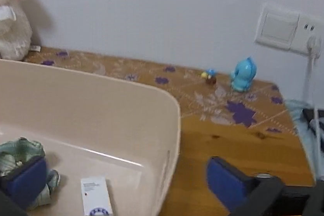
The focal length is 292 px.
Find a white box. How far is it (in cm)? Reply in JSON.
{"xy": [97, 199], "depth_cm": 31.6}
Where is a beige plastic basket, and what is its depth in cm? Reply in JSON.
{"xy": [63, 81], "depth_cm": 36.4}
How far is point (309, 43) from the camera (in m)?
0.57
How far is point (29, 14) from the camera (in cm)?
66.5
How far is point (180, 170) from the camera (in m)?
0.39
